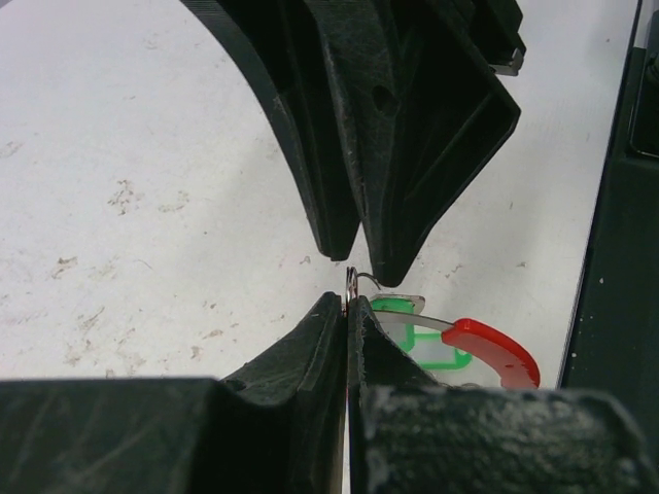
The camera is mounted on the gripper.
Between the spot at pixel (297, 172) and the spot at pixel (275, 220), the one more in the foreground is the spot at pixel (297, 172).
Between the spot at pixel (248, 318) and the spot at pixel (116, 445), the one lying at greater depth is the spot at pixel (248, 318).
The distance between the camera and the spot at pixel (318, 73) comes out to 15.0 cm.
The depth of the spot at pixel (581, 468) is 2.8 cm.
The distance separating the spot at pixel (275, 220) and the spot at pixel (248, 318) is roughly 8.0 cm.
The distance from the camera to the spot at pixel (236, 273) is 32.2 cm.
